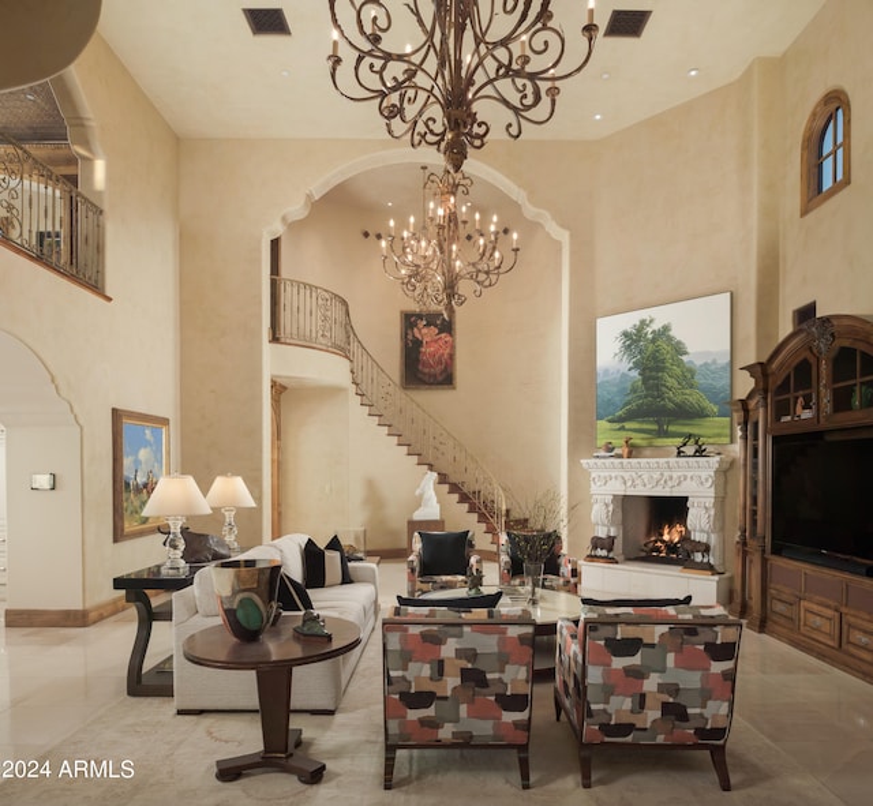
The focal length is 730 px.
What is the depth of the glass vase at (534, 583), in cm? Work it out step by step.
Edge pixels: (533, 561), (533, 605)
Physical size ≈ 33.5 cm
Apparent size = 605 - 561 = 44 px
Depth = focal length × physical size / apparent size = 730 × 33.5 / 44 = 555.8 cm
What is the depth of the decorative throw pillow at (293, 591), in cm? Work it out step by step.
Edge pixels: (284, 572), (284, 611)
Physical size ≈ 25.8 cm
Apparent size = 611 - 572 = 39 px
Depth = focal length × physical size / apparent size = 730 × 25.8 / 39 = 482.9 cm
